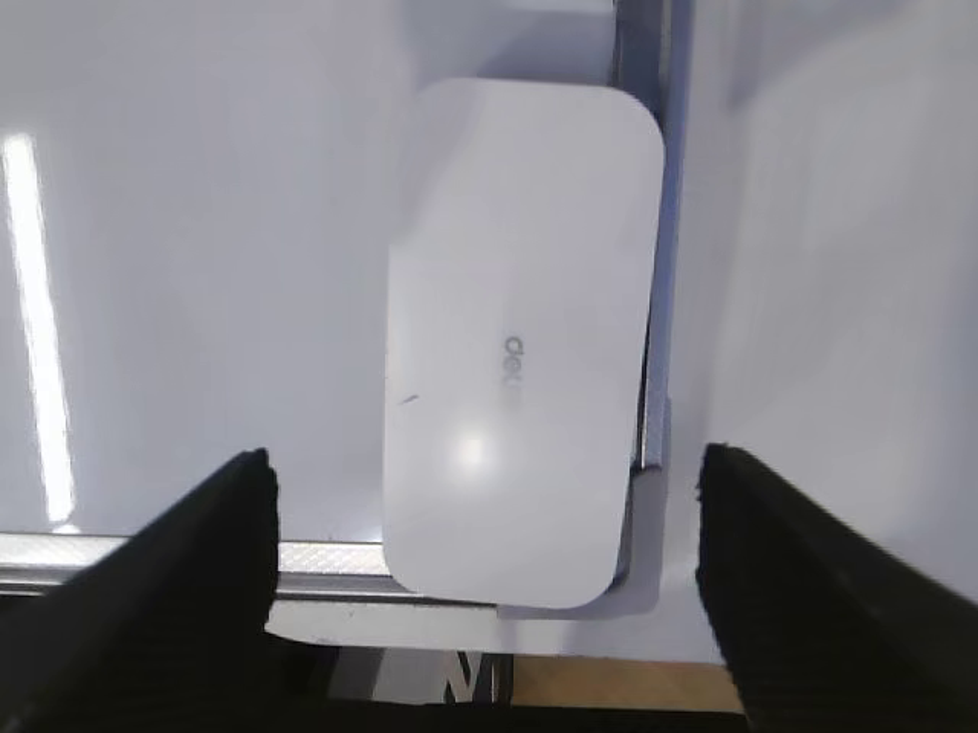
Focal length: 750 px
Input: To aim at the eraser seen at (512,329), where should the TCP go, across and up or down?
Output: right: 8 millimeters, up: 3 millimeters
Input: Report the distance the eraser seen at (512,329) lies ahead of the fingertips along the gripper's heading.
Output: 60 millimeters
